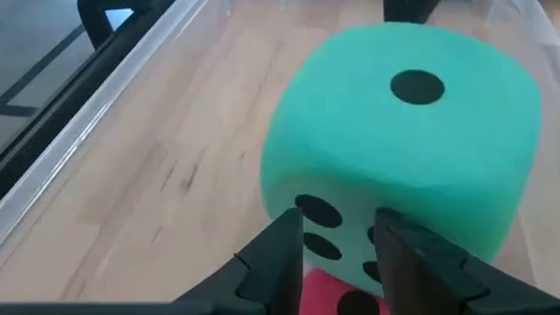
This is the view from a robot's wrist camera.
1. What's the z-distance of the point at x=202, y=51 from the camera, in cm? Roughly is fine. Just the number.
46
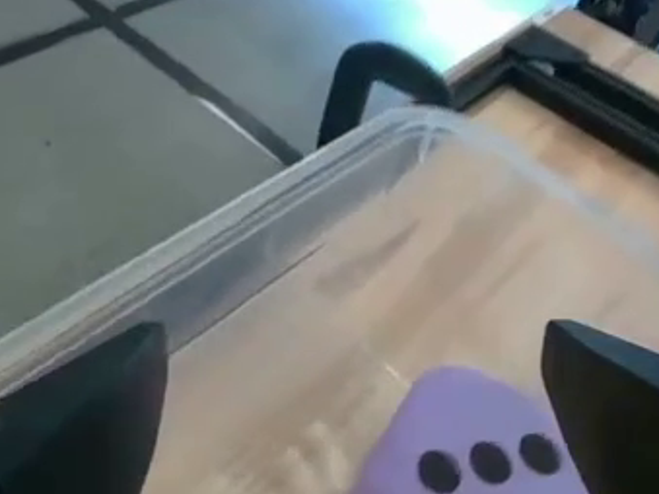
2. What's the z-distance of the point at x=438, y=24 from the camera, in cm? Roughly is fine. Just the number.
235
